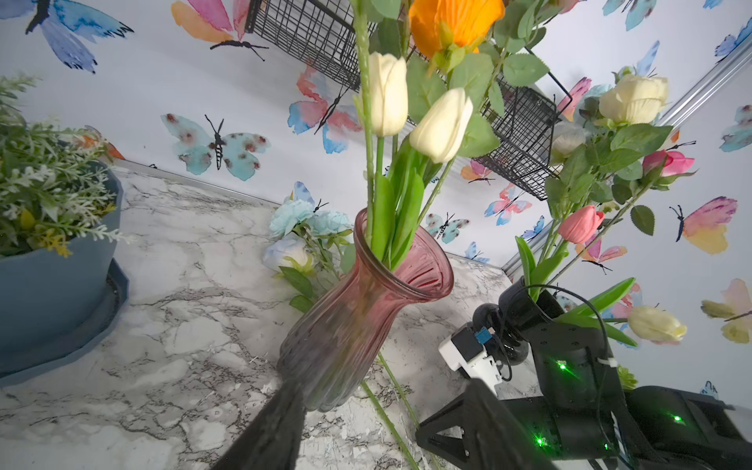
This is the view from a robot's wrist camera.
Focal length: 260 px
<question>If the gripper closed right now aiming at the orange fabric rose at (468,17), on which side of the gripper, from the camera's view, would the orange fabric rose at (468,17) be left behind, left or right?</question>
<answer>right</answer>
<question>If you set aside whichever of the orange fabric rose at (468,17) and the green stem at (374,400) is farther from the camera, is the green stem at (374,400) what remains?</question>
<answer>no</answer>
